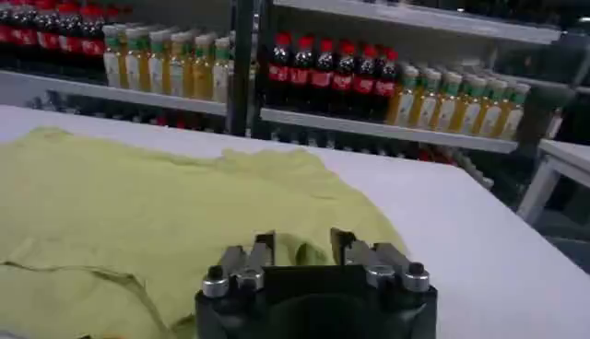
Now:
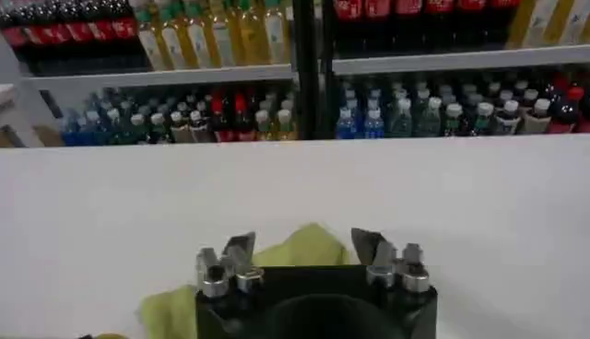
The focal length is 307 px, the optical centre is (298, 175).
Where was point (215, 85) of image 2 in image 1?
[162, 109]
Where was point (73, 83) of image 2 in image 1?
[25, 80]
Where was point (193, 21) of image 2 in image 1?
[154, 56]
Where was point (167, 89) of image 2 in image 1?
[117, 106]
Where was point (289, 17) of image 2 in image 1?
[230, 70]
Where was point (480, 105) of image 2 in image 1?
hidden
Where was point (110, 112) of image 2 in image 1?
hidden
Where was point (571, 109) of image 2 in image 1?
hidden
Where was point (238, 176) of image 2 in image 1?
[162, 143]
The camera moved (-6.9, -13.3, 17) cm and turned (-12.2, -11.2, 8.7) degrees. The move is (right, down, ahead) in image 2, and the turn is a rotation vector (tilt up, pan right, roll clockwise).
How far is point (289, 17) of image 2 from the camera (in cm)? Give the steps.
Match in image 1: (230, 70)
Lens distortion: small
Corrected for the turn = (230, 70) rotated by (12.2, 11.2, -8.7) degrees = (266, 3)
Shift in x = 266 - 289 = -23 px
Pixels from centre = 266 - 298 = -32 px
Depth = (focal length · move right - pixels from centre · move ahead) / shift = (307 · (-6.9) - (-32) · 17) / (-23) = (-2118.3 - (-544)) / (-23) = -1574.3 / (-23) = 68.4 cm
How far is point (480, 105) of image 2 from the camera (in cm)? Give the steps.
Match in image 1: hidden, so can't triangulate
Estimated depth ≈ 83.3 cm
